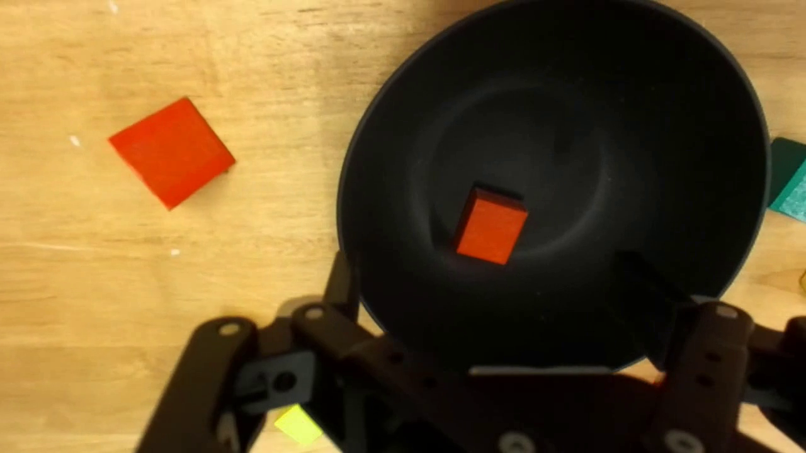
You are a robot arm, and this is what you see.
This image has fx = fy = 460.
Question: Is the red block near (493, 227) small enough across to fit a 0.048 metres opening?
Options: Yes | No
Answer: Yes

Question: Where along the depth axis is the red block near (493, 227), counting from the camera?
Options: 0.238 metres | 0.119 metres
Answer: 0.238 metres

Question: Give the depth of the black bowl near (686, 150) relative to the camera.
Options: 0.211 metres | 0.139 metres
Answer: 0.211 metres

Question: how far between the red block near (493, 227) and the black bowl near (686, 150)
Options: 0.197 metres | 0.094 metres | 0.045 metres
Answer: 0.094 metres

